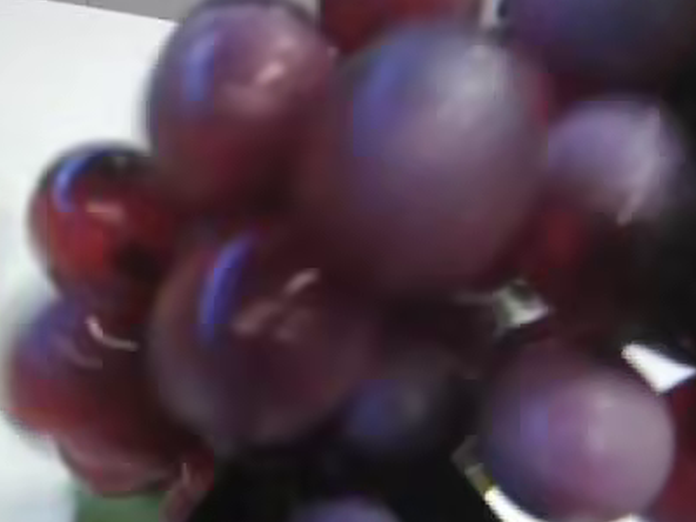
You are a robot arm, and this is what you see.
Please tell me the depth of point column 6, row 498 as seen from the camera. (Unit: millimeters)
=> 389 mm.
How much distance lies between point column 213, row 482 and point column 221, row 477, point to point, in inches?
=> 0.1 in.
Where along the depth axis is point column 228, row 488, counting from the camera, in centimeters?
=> 9.9 cm.
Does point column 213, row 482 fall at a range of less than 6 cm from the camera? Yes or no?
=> No.
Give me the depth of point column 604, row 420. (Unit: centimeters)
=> 8.1 cm.
